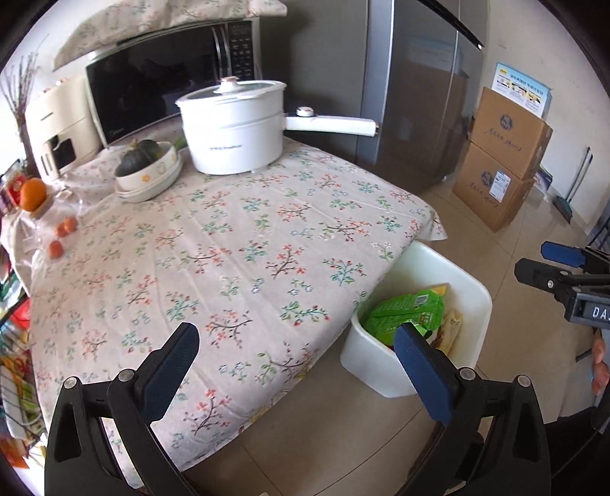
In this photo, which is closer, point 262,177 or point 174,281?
point 174,281

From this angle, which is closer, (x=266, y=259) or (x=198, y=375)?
(x=198, y=375)

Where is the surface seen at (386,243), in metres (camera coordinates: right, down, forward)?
(0.132, -0.020, 0.335)

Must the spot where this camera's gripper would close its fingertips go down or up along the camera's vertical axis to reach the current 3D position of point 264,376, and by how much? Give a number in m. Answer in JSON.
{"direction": "down", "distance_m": 0.088}

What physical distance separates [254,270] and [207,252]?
8.4cm

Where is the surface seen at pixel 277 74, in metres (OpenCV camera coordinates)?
(-0.079, -0.690, 0.686)

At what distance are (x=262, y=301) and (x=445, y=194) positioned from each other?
1.152m

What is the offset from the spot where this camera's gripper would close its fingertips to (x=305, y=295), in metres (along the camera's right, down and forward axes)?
(0.009, 0.011, 0.151)

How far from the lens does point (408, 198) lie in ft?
1.362

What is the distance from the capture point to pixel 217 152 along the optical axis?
40.7cm

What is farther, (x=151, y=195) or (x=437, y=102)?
(x=437, y=102)

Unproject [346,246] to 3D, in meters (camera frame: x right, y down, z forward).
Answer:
(0.069, -0.015, 0.332)

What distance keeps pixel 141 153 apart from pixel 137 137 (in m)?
0.183

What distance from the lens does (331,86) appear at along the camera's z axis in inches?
21.27

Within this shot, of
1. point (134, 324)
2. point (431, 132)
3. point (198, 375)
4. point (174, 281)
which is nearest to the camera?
point (198, 375)

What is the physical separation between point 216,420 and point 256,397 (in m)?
0.051

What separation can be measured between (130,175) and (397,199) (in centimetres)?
53.1

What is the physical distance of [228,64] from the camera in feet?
1.469

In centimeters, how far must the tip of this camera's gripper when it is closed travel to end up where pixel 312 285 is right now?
16.1

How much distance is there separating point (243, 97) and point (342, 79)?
0.350 metres

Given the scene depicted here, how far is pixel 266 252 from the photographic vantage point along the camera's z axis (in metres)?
0.328

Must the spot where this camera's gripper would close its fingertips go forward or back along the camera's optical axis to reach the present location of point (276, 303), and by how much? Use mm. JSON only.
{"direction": "forward", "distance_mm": 143}

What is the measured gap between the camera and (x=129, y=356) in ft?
0.712

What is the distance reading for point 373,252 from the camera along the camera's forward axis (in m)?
0.324

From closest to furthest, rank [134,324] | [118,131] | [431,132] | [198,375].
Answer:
[198,375] < [134,324] < [118,131] < [431,132]

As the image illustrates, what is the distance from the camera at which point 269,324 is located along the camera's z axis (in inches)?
10.10

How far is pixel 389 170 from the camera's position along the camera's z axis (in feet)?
2.122
